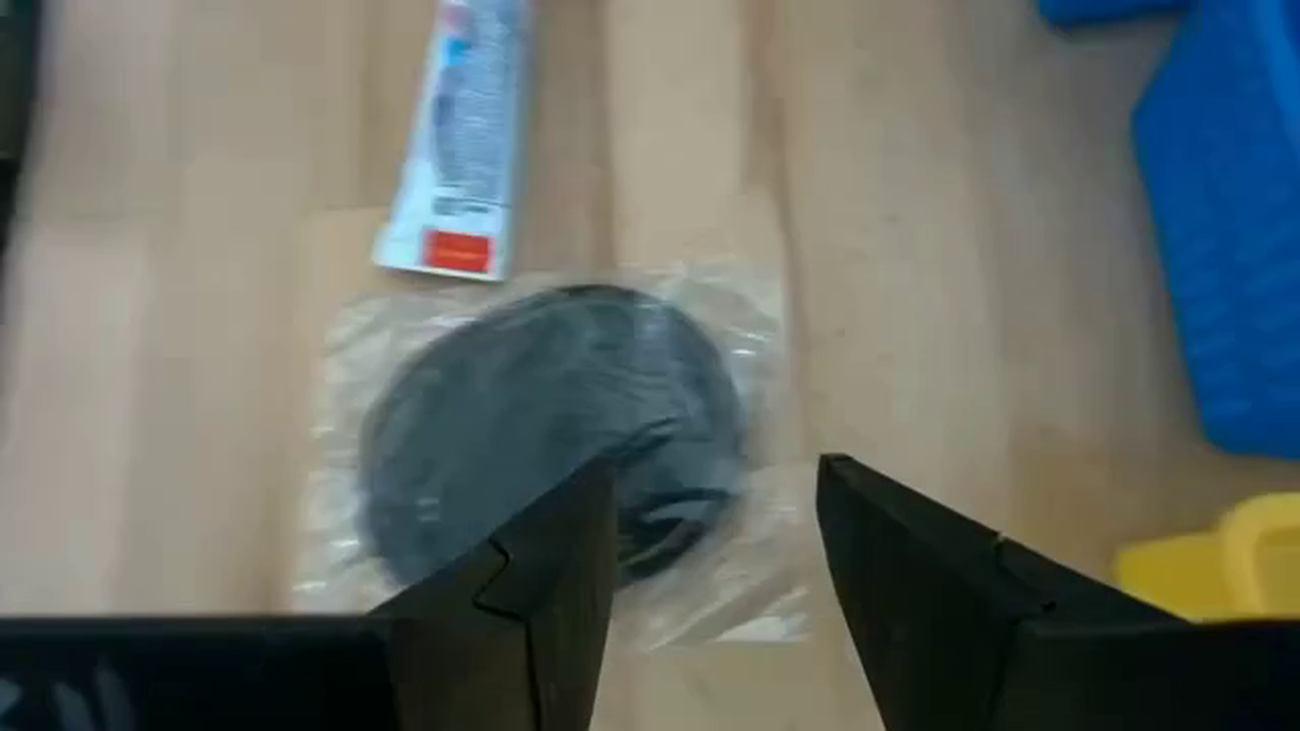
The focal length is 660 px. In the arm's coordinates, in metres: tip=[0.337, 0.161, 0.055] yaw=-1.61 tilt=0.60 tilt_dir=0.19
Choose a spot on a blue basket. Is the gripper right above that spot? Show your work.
Blue basket: pixel (1215, 118)
Where the gripper would land: (730, 495)
Gap right in the image ~ 0.097 m
Gap up in the image ~ 0.071 m
Image right, in the arm's axes = (cos(yaw), sin(yaw)) = (cos(-1.61), sin(-1.61)) = (-0.039, -0.999)
Image up, in the arm's axes = (-sin(yaw), cos(yaw)) = (0.999, -0.039)
Move = gap right * image right + gap up * image up = 0.097 * (-0.039, -0.999) + 0.071 * (0.999, -0.039) = (0.067, -0.100) m
New position = tip + move = (0.337, 0.161) + (0.067, -0.100) = (0.404, 0.061) m
Distance to move = sqrt(0.067**2 + (-0.100)**2) = 0.120 m
Lined up (within 0.02 m)? 0.120 >= 0.02, so no
